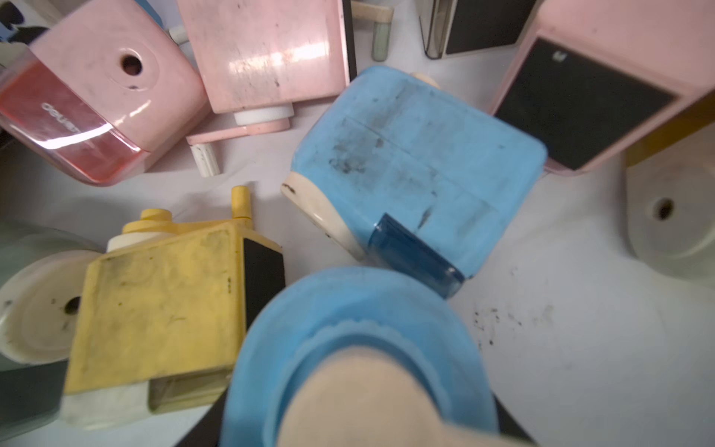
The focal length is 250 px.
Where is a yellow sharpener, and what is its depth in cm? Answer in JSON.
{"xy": [182, 283], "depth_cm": 9.6}
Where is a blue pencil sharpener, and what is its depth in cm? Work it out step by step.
Position in the image: (413, 177)
Opposite edges: (311, 129), (504, 229)
Size in pixels = sqrt((504 - 311)^2 + (229 - 129)^2) = 217 px
True size ≈ 7.3 cm
Depth = focal length * true size / size in pixels = 250 * 7.3 / 217 = 8.4 cm
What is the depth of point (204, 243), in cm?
9.9
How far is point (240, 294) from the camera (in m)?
0.092
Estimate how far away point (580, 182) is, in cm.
12.0
